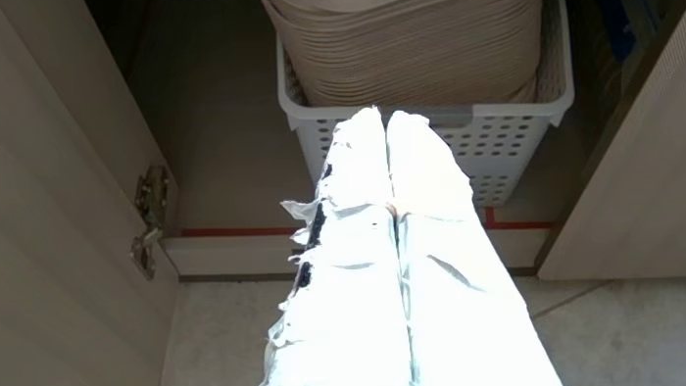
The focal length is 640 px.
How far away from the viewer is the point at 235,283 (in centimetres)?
77.1

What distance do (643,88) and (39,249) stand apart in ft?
1.373

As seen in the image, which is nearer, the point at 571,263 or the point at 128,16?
the point at 571,263

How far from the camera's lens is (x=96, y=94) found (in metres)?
0.517

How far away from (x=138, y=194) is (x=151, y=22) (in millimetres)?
388

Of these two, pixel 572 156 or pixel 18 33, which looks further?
pixel 572 156

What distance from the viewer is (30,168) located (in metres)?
0.412

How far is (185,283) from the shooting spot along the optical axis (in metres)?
0.773

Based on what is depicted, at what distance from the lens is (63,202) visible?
1.494ft

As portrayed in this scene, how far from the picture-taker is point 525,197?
727 mm

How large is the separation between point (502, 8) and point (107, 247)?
0.384m

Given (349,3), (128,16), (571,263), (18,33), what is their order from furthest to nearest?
(128,16)
(571,263)
(349,3)
(18,33)

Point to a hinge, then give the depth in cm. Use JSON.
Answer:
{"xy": [150, 215], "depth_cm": 61.5}

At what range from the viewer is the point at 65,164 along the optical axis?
45.7cm

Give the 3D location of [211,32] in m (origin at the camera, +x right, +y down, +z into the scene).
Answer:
(-0.187, -0.226, 0.881)

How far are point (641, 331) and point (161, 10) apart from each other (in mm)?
760

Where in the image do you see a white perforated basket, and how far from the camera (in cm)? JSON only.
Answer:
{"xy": [488, 140], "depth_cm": 59.4}

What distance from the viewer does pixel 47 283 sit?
44.0 cm

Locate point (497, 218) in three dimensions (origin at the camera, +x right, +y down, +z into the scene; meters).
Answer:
(0.173, 0.029, 0.714)
